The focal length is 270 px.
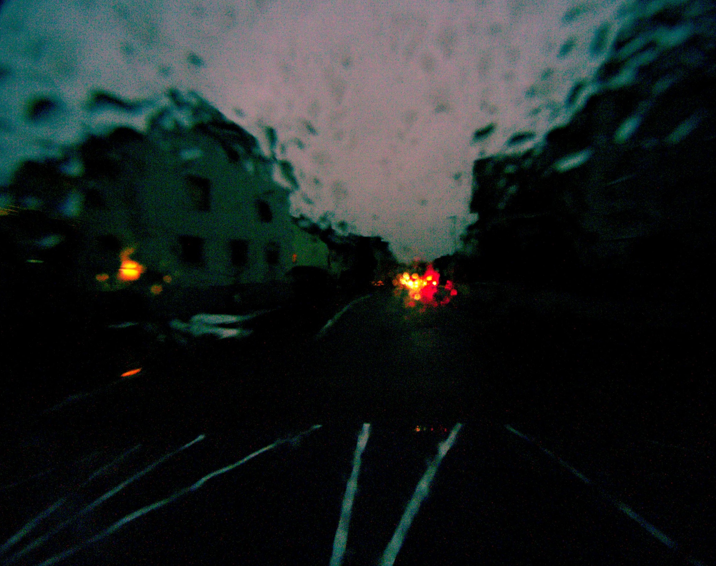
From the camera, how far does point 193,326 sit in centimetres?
920

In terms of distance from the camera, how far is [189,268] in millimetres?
11560

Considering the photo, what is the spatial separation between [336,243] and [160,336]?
1025 inches

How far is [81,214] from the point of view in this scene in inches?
450

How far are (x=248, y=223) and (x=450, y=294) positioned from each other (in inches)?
675

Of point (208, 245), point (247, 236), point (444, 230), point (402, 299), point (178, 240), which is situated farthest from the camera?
point (444, 230)

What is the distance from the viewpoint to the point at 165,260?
1075 cm

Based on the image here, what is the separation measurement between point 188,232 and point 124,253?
2.22 m

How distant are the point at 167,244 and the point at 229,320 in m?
3.99

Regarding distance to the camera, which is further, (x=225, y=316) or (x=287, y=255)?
(x=287, y=255)

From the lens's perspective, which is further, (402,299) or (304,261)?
(304,261)

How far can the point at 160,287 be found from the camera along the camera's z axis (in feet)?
34.7

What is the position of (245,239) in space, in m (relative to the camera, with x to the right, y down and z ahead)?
(-5.71, -2.19, 14.18)

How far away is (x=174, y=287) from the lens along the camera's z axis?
11008mm

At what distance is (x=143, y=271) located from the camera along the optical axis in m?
10.1

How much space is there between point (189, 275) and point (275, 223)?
5957 mm

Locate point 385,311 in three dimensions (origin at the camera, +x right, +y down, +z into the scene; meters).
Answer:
(1.39, 1.41, 13.33)

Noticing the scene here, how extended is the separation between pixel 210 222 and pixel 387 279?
45873mm

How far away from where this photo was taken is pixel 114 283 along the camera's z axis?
427 inches

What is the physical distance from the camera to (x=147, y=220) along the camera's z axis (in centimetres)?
1021

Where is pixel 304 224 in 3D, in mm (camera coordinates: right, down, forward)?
(-6592, -7224, 34522)

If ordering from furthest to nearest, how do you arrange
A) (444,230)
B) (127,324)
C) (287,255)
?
(444,230), (287,255), (127,324)

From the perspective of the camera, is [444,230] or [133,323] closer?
[133,323]
